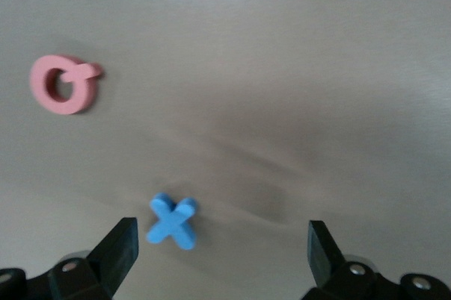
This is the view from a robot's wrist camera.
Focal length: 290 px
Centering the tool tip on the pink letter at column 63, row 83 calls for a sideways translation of 9.0cm left.
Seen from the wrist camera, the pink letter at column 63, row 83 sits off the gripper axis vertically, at 8.5cm up.
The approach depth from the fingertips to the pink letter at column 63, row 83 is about 0.5cm.
